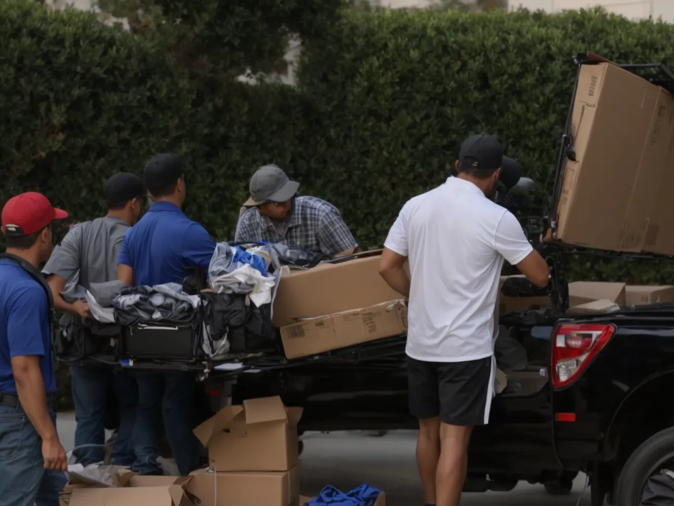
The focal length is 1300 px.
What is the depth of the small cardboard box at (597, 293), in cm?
833.6
